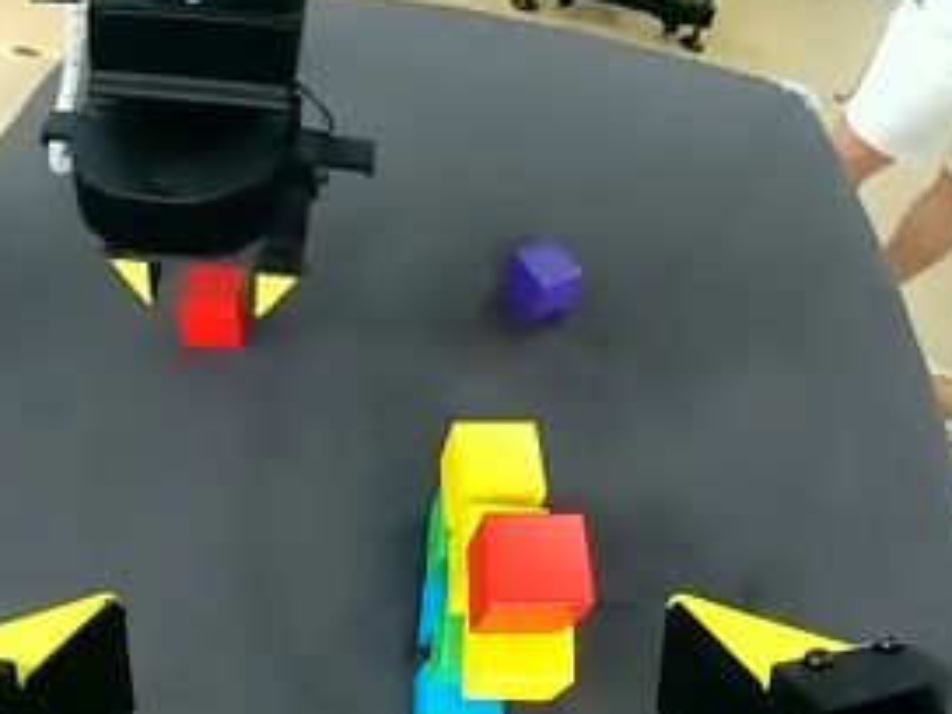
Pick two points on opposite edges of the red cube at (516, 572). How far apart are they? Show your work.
True span ≈ 3.5 cm
Endpoints: (470, 572), (593, 572)
Span in pixels = 593 - 470 = 123 px
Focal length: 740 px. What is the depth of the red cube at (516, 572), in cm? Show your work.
Distance from the camera = focal length * true span / span in pixels = 740 * 3.5 / 123 = 21.1 cm
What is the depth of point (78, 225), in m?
0.417
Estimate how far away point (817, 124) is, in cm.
59.9
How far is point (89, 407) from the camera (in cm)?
34.3
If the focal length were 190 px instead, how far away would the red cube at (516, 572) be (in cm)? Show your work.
Distance from the camera = focal length * true span / span in pixels = 190 * 3.5 / 123 = 5.4 cm
